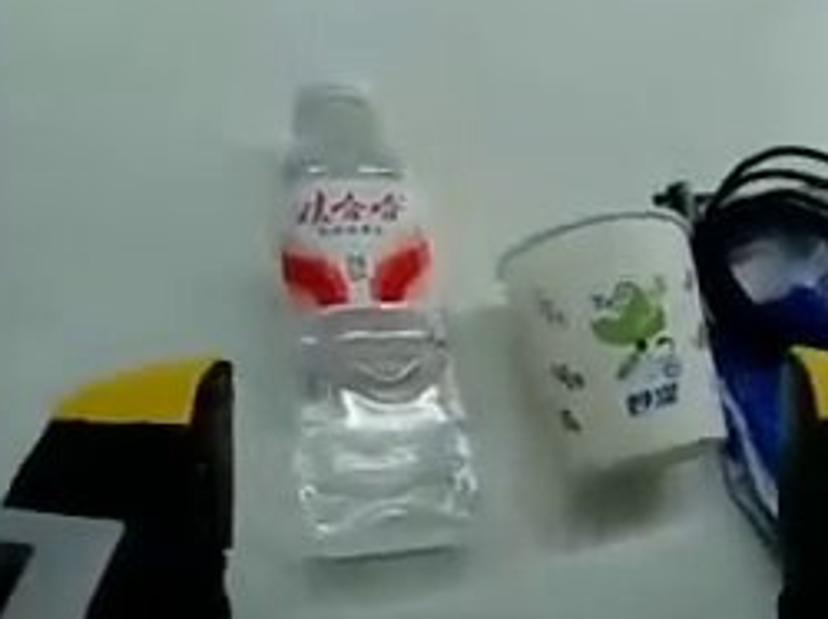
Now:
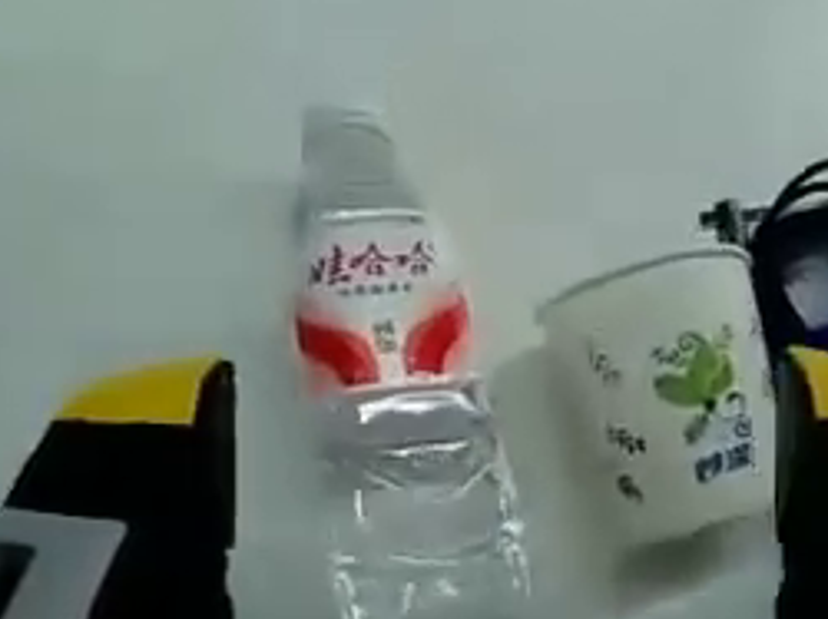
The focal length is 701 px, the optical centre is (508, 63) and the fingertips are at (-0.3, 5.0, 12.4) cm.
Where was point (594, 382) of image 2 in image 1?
[542, 325]
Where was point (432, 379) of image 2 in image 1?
[393, 305]
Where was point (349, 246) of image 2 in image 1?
[330, 194]
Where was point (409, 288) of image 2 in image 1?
[380, 231]
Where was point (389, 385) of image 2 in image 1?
[356, 307]
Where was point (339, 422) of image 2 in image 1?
[315, 348]
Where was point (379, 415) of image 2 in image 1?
[348, 342]
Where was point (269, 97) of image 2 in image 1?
[264, 81]
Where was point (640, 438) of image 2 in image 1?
[579, 374]
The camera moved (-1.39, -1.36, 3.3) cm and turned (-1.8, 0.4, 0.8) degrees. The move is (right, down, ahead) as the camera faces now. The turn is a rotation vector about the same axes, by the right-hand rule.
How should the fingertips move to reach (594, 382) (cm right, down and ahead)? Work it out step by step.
In image 1: (542, 325)
Lens distortion: too large to triangulate
Depth ≈ 18.2 cm
Right of the camera ≈ 2.4 cm
Down from the camera ≈ 9.0 cm
From the fingertips = (right, down, depth) − fingertips = (2.4, 9.0, 18.2) − (-0.3, 5.0, 12.4) = (2.7, 4.0, 5.8) cm
If I closed now, would that point be between the fingertips? no
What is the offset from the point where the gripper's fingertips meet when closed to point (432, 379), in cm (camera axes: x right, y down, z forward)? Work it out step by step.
In image 1: (393, 305)
Lens distortion: too large to triangulate
Depth ≈ 15.6 cm
Right of the camera ≈ -1.8 cm
Down from the camera ≈ 7.6 cm
From the fingertips = (right, down, depth) − fingertips = (-1.8, 7.6, 15.6) − (-0.3, 5.0, 12.4) = (-1.5, 2.6, 3.2) cm
If I closed now, would that point be between the fingertips? no
